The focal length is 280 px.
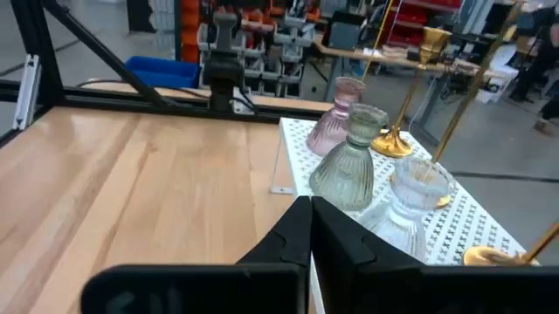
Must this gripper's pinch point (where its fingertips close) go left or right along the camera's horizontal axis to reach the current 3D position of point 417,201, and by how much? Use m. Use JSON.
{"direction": "right", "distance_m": 0.080}

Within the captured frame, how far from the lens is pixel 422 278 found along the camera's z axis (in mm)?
35

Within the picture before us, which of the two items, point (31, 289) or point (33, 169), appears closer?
point (31, 289)

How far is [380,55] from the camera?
2.276 meters

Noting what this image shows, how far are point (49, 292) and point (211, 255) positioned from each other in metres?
0.170

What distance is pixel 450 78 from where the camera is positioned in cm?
272.9

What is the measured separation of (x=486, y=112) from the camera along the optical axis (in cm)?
402.0

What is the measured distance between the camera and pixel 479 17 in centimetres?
415.8

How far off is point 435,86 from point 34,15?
307.5 centimetres

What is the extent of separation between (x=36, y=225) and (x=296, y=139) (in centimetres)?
35.4

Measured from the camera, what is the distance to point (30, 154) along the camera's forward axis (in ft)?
1.536

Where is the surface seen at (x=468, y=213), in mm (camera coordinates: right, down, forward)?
(204, 60, 304)

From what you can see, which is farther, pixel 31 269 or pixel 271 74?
pixel 271 74

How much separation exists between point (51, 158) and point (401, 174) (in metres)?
0.544

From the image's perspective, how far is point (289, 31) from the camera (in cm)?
208.3

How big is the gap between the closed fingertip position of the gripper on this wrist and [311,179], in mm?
192

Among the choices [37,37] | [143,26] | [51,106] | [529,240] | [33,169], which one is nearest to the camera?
[33,169]

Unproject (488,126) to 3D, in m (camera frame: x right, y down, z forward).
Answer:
(2.633, -0.409, 3.542)

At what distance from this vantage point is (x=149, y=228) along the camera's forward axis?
0.385 meters

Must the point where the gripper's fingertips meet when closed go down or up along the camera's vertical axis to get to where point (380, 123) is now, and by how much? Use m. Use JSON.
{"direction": "up", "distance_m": 0.050}

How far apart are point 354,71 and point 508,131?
6.818 ft

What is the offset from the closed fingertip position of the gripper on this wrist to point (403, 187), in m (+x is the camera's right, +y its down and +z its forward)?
(0.071, 0.001, 0.077)

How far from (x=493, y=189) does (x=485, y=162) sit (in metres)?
0.481

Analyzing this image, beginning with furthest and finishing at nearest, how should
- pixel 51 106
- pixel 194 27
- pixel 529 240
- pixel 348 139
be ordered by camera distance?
1. pixel 194 27
2. pixel 529 240
3. pixel 51 106
4. pixel 348 139

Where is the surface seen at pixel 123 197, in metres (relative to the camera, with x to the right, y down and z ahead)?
(-0.237, 0.059, 0.423)

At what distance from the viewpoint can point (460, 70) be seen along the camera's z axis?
94.64 inches

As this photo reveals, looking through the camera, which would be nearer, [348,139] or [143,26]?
[348,139]
